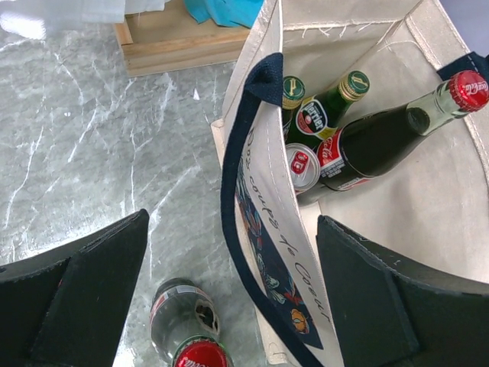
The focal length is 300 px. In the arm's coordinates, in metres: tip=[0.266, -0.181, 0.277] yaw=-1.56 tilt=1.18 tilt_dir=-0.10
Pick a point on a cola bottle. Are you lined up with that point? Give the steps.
Cola bottle: at (184, 320)
Going straight down, the gripper lands at: (184, 252)
Error right in the image ≈ -0.014 m
Error up in the image ≈ -0.057 m
Image right, in the arm's axes = (cos(yaw), sin(yaw)) = (cos(-1.56), sin(-1.56)) = (0.011, -1.000)
Image up, in the arm's axes = (-sin(yaw), cos(yaw)) = (1.000, 0.011)
Move = error right · image right + error up · image up = -0.014 · (0.011, -1.000) + (-0.057) · (1.000, 0.011) = (-0.057, 0.013) m
Goal = tip + move = (0.266, -0.181) + (-0.057, 0.013) = (0.209, -0.168) m
Length of the move = √((-0.057)² + 0.013²) = 0.058 m
Lined up (within 0.02 m)? 0.058 ≥ 0.02, so no
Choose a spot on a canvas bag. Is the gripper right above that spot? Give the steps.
Canvas bag: at (425, 210)
Going straight down, the gripper lands at: (184, 252)
Error right in the image ≈ 0.221 m
Error up in the image ≈ 0.038 m
Image right, in the arm's axes = (cos(yaw), sin(yaw)) = (cos(-1.56), sin(-1.56)) = (0.011, -1.000)
Image up, in the arm's axes = (-sin(yaw), cos(yaw)) = (1.000, 0.011)
Move = error right · image right + error up · image up = 0.221 · (0.011, -1.000) + 0.038 · (1.000, 0.011) = (0.040, -0.221) m
Goal = tip + move = (0.266, -0.181) + (0.040, -0.221) = (0.306, -0.402) m
Length of the move = √(0.040² + (-0.221)²) = 0.225 m
Lined up (within 0.02 m)? 0.225 ≥ 0.02, so no
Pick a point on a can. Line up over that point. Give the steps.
Can: at (302, 160)
Going straight down, the gripper lands at: (184, 252)
Error right in the image ≈ 0.106 m
Error up in the image ≈ 0.091 m
Image right, in the arm's axes = (cos(yaw), sin(yaw)) = (cos(-1.56), sin(-1.56)) = (0.011, -1.000)
Image up, in the arm's axes = (-sin(yaw), cos(yaw)) = (1.000, 0.011)
Move = error right · image right + error up · image up = 0.106 · (0.011, -1.000) + 0.091 · (1.000, 0.011) = (0.092, -0.105) m
Goal = tip + move = (0.266, -0.181) + (0.092, -0.105) = (0.358, -0.286) m
Length of the move = √(0.092² + (-0.105)²) = 0.140 m
Lined up before the move (within 0.02 m)? 0.140 ≥ 0.02, so no
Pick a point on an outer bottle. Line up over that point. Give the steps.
Outer bottle: at (316, 120)
Going straight down, the gripper lands at: (184, 252)
Error right in the image ≈ 0.128 m
Error up in the image ≈ 0.145 m
Image right, in the arm's axes = (cos(yaw), sin(yaw)) = (cos(-1.56), sin(-1.56)) = (0.011, -1.000)
Image up, in the arm's axes = (-sin(yaw), cos(yaw)) = (1.000, 0.011)
Move = error right · image right + error up · image up = 0.128 · (0.011, -1.000) + 0.145 · (1.000, 0.011) = (0.146, -0.126) m
Goal = tip + move = (0.266, -0.181) + (0.146, -0.126) = (0.412, -0.307) m
Length of the move = √(0.146² + (-0.126)²) = 0.193 m
Lined up before the move (within 0.02 m)? 0.193 ≥ 0.02, so no
